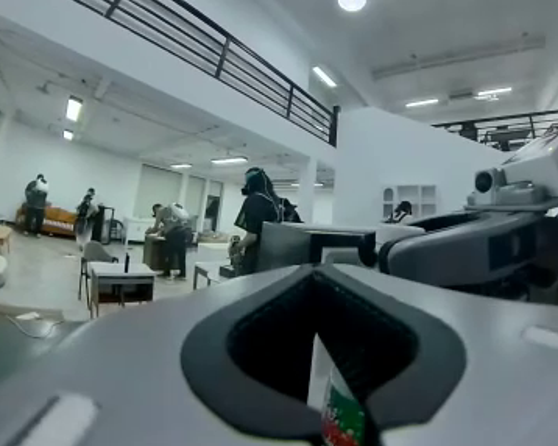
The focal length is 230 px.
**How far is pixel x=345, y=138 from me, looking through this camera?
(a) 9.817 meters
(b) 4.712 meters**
(b)

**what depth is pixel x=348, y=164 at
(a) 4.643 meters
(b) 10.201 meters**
(a)

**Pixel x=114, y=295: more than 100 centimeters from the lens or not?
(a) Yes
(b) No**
(a)

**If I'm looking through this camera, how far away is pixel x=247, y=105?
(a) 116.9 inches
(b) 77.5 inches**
(a)

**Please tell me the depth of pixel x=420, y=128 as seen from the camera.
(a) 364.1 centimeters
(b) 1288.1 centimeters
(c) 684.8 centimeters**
(a)

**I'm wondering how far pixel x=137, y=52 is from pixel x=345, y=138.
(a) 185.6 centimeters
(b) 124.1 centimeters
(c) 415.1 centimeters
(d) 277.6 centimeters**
(c)

